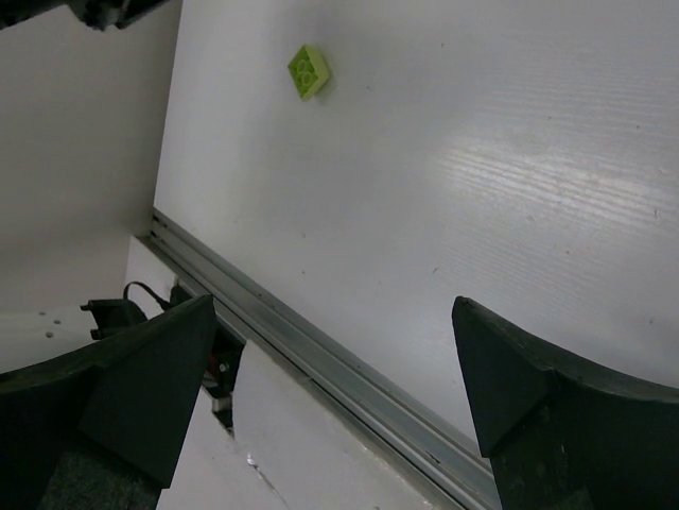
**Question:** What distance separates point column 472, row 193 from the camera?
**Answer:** The camera depth at point column 472, row 193 is 12.3 inches.

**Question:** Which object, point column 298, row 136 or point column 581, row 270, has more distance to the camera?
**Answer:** Between point column 298, row 136 and point column 581, row 270, the greater distance from the camera belongs to point column 298, row 136.

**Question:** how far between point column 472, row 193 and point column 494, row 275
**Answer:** Going straight from point column 472, row 193 to point column 494, row 275 covers 2.5 inches.

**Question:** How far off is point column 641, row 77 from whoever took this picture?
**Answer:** Measured from the camera, point column 641, row 77 is 9.4 inches away.

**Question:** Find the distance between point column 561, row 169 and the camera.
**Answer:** By my estimate, point column 561, row 169 is 10.6 inches from the camera.

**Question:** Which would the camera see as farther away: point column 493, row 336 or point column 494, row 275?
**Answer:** Of point column 493, row 336 and point column 494, row 275, the more remote from the camera is point column 494, row 275.

